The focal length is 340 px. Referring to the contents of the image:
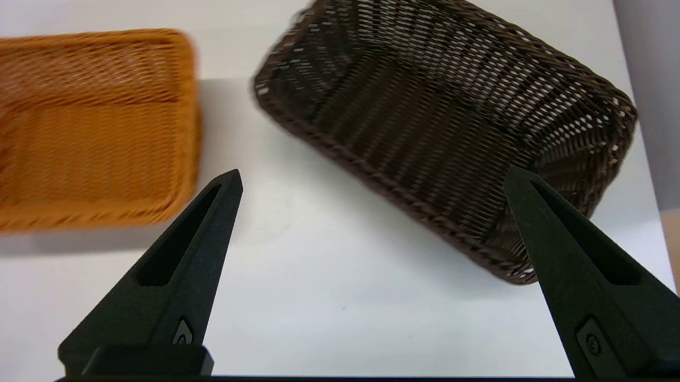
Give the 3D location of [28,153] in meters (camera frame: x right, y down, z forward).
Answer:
(-0.364, -0.047, 0.399)

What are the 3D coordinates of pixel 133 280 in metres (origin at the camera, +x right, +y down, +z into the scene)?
(-0.047, 0.020, 0.077)

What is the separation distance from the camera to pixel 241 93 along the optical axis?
41.3 centimetres

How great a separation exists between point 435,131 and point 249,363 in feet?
1.032

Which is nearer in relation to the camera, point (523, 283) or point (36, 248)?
point (523, 283)

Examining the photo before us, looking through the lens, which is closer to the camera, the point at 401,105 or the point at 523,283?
the point at 523,283

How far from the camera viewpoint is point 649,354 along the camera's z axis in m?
0.063

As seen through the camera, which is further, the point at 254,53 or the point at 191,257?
the point at 254,53

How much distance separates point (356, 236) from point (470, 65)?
8.47 inches

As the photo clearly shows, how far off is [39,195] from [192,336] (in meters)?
0.433

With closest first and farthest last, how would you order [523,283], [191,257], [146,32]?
1. [191,257]
2. [523,283]
3. [146,32]

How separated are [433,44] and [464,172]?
0.140 meters

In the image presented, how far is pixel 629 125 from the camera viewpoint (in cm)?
28.4

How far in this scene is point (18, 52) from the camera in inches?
13.57

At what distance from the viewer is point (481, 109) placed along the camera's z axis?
0.384 m

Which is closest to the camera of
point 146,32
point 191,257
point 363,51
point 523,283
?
point 191,257

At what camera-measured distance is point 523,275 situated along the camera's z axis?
0.835ft

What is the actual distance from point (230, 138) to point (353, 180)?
152 mm

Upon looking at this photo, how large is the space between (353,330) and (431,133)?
227 millimetres

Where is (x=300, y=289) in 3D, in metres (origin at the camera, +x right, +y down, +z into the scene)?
(-0.041, 0.100, 0.357)

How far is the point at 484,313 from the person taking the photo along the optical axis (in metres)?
0.344

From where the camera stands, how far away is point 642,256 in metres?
0.349

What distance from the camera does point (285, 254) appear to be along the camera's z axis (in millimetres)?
366
